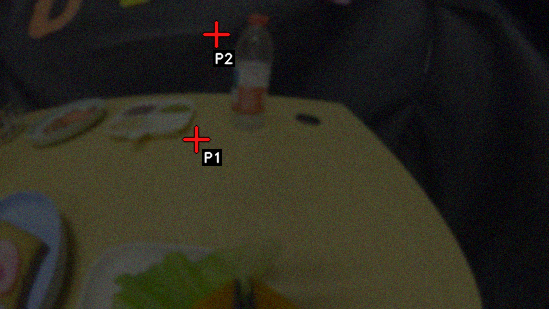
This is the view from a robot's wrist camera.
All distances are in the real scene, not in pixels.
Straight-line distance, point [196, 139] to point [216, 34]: 17.9 in.
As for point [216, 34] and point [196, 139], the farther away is point [216, 34].
